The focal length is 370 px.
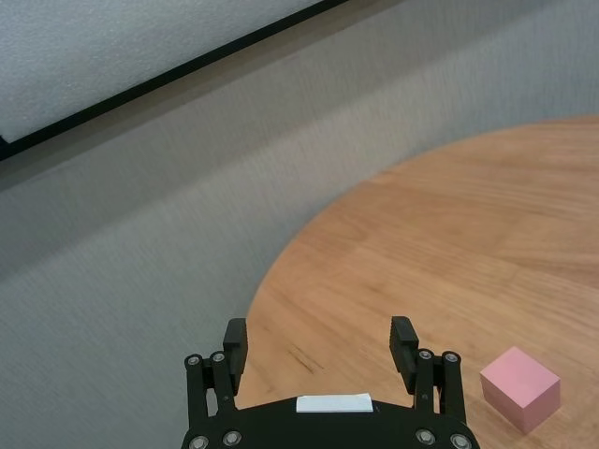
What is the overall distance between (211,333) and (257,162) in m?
0.276

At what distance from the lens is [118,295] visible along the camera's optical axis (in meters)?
0.496

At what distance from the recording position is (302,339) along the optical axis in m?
0.350

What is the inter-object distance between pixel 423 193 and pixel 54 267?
0.477 m

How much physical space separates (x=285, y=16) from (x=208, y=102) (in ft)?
0.442

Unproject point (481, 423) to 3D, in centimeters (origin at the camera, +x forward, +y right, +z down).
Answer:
(23.3, 11.9, 12.5)

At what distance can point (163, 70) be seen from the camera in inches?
15.70

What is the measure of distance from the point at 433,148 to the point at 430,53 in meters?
0.142

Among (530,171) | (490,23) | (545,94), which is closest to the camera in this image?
(530,171)

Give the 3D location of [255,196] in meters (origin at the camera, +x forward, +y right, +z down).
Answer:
(0.515, -0.056, -0.044)

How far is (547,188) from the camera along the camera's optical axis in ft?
1.288

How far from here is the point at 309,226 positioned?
518 millimetres

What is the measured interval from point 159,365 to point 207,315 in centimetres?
10.8

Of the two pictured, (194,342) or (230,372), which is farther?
(194,342)

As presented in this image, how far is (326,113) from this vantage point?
0.506 meters

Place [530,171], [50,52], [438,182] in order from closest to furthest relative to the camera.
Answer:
[50,52] < [530,171] < [438,182]

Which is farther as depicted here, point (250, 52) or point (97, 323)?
point (97, 323)

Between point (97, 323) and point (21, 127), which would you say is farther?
point (97, 323)

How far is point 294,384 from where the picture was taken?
0.310 m

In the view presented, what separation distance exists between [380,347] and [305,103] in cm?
32.8

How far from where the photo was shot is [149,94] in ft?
1.378

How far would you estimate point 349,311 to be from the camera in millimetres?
357

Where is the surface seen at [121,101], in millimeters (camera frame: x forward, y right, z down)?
(391, -187, -136)
